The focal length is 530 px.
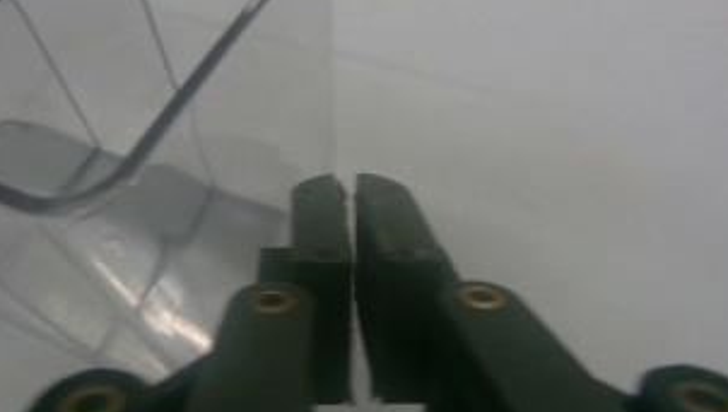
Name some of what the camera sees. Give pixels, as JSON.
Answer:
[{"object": "box", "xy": [39, 90]}]

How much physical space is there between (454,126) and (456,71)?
1.05 inches

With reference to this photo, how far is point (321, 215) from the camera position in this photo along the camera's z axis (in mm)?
92

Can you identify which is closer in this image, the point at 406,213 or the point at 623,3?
the point at 406,213

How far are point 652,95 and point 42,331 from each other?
197 millimetres

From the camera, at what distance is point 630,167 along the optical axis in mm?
164

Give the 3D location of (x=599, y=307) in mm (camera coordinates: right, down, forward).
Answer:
(58, 25, 137)

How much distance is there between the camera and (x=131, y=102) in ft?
0.60

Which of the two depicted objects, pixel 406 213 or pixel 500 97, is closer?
pixel 406 213

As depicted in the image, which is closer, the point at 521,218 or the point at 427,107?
the point at 521,218

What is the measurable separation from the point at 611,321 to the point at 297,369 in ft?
0.33

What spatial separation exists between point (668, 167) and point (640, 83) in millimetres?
37

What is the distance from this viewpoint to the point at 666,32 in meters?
0.20

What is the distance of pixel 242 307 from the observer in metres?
0.07

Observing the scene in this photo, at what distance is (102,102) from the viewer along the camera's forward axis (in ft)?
0.59

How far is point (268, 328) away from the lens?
0.07 meters

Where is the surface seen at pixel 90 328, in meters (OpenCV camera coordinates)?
(-0.067, 0.030, 0.121)

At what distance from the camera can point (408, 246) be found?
8.2 centimetres
